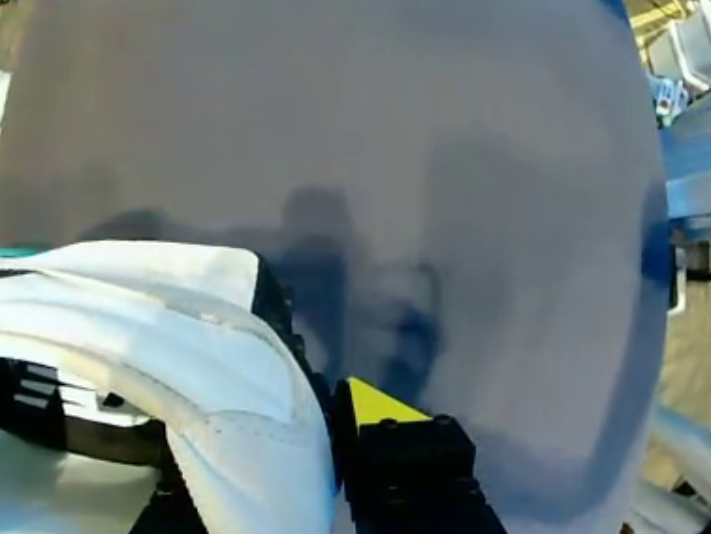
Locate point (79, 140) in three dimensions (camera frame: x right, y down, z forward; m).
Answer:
(-0.335, -0.149, 0.382)

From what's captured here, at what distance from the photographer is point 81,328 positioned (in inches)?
2.73

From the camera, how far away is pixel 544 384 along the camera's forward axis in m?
0.45

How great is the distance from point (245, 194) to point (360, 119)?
0.15 m

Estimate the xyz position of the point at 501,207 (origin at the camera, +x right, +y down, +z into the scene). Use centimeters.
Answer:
(17.0, -6.5, 43.6)

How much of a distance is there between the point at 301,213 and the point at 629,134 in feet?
1.56

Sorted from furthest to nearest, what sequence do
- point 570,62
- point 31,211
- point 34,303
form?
point 570,62 → point 31,211 → point 34,303

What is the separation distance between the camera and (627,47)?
1.486 feet

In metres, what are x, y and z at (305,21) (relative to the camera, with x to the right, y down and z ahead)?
(-0.055, -0.291, 0.406)

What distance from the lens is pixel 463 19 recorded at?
42.5 centimetres

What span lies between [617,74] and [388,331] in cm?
50.5

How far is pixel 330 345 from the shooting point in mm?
421

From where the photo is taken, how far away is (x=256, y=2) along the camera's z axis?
399 mm

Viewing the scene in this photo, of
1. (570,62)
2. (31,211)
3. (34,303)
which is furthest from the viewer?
(570,62)

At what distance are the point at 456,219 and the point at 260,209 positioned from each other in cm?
21.4

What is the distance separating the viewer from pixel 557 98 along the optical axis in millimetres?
441

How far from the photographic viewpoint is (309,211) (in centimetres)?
41.4

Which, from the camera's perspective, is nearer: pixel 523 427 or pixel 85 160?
pixel 85 160

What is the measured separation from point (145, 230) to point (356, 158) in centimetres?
24.7

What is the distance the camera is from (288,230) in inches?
16.25

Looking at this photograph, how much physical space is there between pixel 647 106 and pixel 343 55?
18.80 inches
